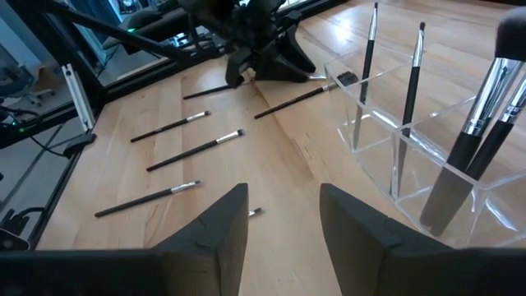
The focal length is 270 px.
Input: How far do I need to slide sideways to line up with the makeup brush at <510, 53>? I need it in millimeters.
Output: Right by 132 mm.
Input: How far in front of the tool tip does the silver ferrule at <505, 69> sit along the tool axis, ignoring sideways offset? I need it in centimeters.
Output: 6.5 cm.
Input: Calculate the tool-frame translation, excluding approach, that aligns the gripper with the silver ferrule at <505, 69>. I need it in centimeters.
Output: Right by 13.2 cm / up by 4.5 cm.
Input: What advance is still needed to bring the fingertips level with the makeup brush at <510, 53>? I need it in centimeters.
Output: 6.5 cm.
